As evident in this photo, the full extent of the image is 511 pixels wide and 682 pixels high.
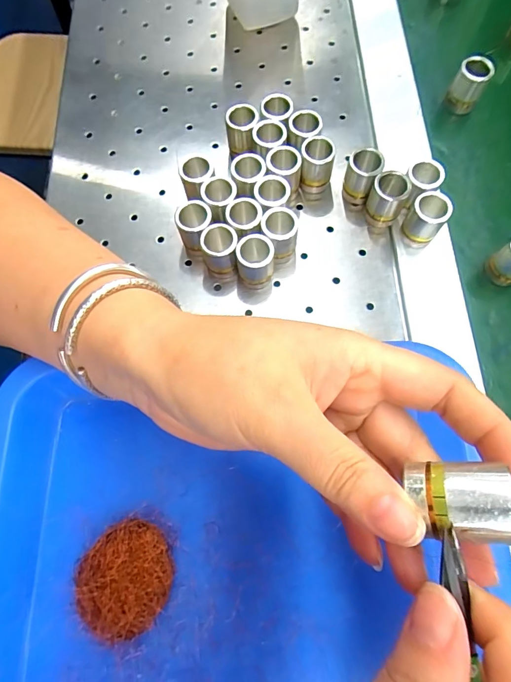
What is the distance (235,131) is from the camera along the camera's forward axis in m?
0.269

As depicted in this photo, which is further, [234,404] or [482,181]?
[482,181]

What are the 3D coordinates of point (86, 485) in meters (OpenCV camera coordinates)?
(-0.098, 0.084, 0.226)

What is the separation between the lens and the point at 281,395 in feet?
0.416

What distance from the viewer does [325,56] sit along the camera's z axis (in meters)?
0.320

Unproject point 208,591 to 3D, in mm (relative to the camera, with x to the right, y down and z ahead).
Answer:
(-25, 132, 206)

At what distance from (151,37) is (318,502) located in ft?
1.292

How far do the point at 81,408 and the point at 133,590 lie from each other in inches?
4.14

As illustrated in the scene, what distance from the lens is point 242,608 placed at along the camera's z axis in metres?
0.203

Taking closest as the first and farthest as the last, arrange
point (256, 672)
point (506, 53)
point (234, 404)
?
point (234, 404)
point (256, 672)
point (506, 53)

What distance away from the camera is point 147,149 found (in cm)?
30.6

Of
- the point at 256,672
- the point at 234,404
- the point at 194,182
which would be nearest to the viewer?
the point at 234,404

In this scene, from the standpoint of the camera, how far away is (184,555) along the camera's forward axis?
0.210 m

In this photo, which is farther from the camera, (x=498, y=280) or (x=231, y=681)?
(x=498, y=280)

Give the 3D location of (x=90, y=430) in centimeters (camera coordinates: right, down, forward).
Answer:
(-10.1, 5.4, 23.8)

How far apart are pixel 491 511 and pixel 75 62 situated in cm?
41.2

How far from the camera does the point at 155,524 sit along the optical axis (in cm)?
20.9

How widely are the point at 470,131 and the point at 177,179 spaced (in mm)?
232

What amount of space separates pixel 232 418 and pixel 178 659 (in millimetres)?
154

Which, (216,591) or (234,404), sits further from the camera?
(216,591)

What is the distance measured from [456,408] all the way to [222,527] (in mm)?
142

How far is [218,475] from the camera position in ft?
0.722

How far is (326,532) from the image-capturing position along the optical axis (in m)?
0.207
